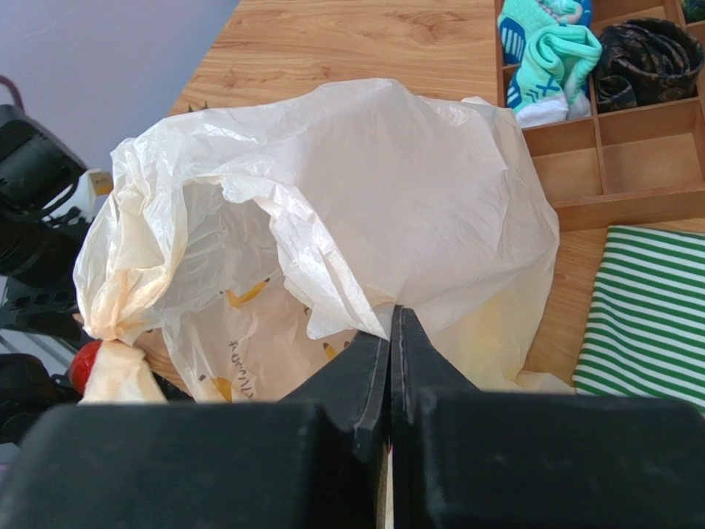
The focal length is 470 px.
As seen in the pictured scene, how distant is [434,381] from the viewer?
0.283 feet

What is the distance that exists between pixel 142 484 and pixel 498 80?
0.517 meters

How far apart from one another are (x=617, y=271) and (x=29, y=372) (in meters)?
0.584

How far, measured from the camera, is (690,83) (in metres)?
0.373

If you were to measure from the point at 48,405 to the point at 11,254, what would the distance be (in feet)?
0.609

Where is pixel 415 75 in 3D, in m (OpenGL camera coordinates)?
(0.082, 0.243, -0.602)

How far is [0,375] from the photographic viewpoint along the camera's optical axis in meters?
0.491

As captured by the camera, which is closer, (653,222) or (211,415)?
(211,415)

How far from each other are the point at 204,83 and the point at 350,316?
793mm

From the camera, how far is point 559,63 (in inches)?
16.02

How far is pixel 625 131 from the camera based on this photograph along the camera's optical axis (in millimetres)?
424

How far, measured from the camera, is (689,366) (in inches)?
13.55

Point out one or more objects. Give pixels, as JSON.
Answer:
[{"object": "plastic bag", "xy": [369, 198]}]

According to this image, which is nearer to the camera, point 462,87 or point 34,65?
point 462,87

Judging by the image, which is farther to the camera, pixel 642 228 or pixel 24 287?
pixel 24 287

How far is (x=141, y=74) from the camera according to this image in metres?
0.795

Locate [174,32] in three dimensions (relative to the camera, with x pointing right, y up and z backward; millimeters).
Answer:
(-295, 387, -808)

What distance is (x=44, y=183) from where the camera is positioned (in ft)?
1.282
